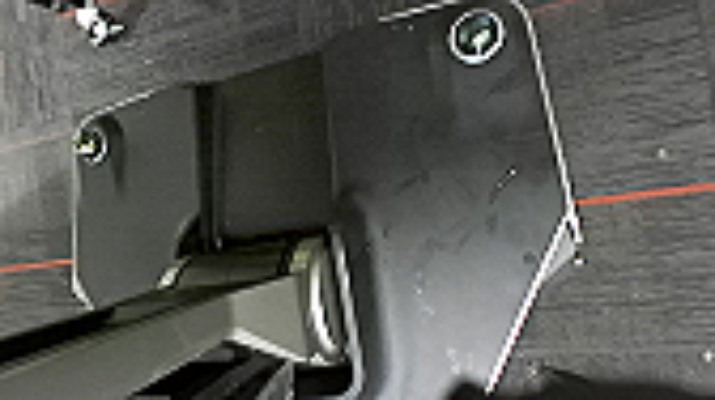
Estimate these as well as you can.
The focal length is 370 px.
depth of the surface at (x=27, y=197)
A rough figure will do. 99 centimeters
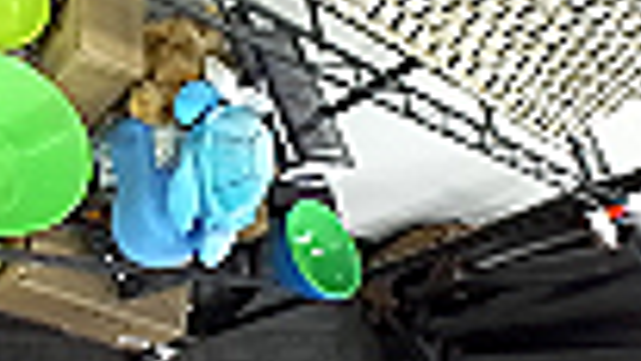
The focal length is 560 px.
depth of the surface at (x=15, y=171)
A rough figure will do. 59 centimeters
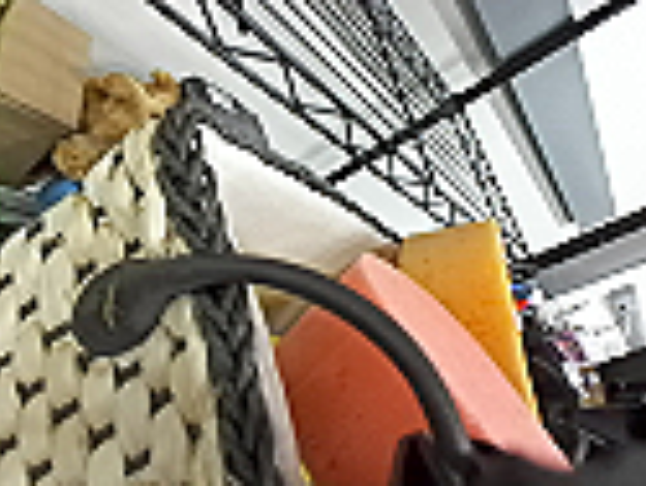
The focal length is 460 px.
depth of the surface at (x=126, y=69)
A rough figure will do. 67 centimeters
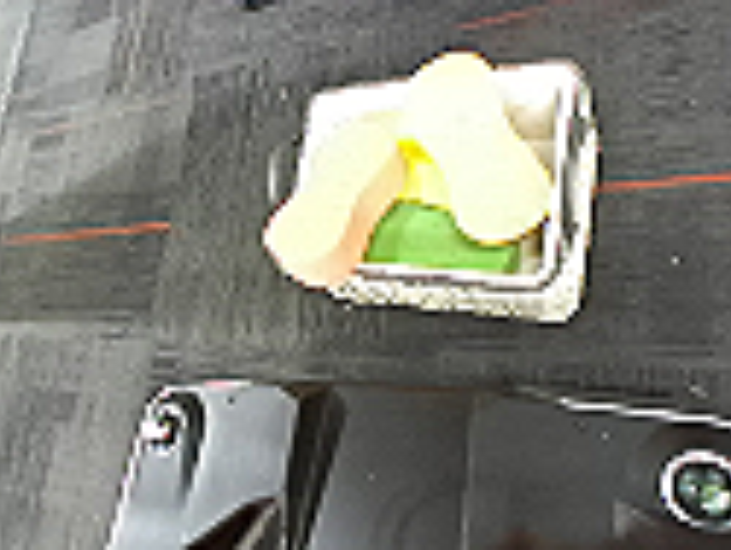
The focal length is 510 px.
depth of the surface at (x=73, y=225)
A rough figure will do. 127 centimeters
